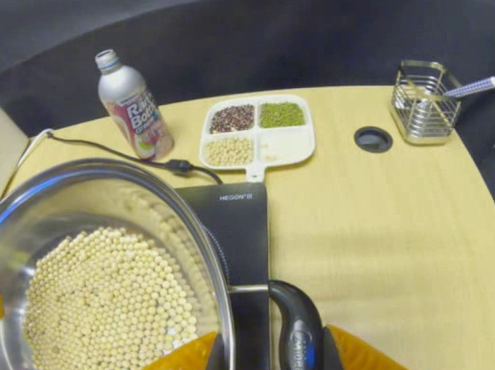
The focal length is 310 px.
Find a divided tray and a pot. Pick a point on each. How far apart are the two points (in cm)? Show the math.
Divided tray: pixel (257, 131), depth ≈ 42.0 cm
Pot: pixel (5, 246), depth ≈ 20.6 cm
Difference in the image plane ≈ 27.9 cm
Depth difference = 42.0 − 20.6 = 21.4 cm
Total distance = √(difference in the image plane² + depth difference²) = √(27.9² + 21.4²) = 35.2 cm
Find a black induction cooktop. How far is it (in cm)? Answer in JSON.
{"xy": [242, 222], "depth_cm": 29.3}
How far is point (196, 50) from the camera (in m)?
0.50
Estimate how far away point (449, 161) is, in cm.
35.9
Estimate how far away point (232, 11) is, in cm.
42.9
